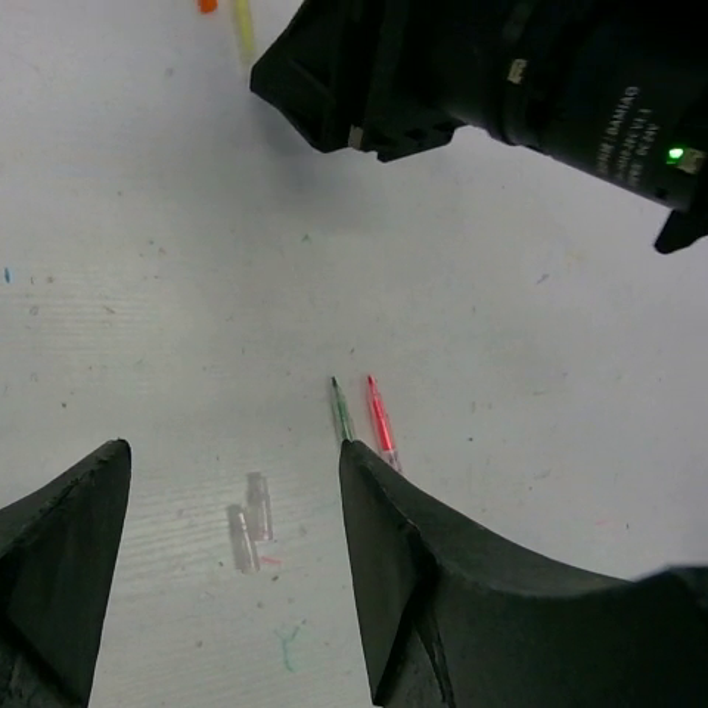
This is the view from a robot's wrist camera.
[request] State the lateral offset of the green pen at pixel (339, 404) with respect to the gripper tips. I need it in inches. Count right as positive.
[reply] 1.8
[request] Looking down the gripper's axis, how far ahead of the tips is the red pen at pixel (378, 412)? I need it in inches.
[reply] 4.8
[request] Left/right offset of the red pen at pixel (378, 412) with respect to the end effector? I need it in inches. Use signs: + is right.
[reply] 2.8
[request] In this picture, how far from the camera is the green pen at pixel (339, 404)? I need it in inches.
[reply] 12.8
